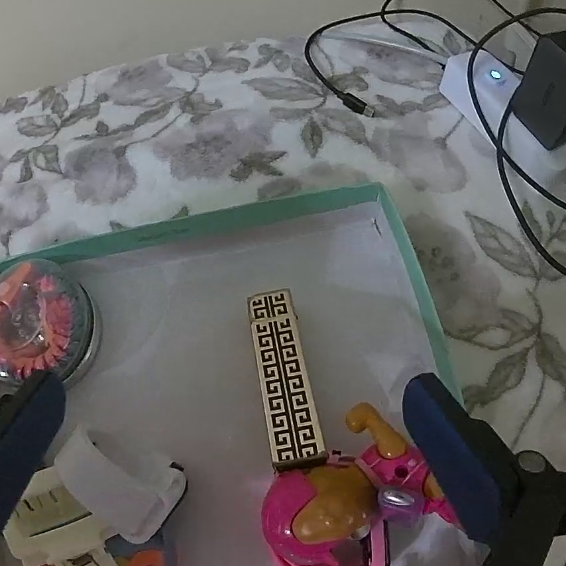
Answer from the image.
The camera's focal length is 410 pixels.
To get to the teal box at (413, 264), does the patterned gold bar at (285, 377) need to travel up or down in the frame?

Up.

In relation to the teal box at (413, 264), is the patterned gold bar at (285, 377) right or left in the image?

Left.

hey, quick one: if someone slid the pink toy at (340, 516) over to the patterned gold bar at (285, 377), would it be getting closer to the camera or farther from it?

Farther.

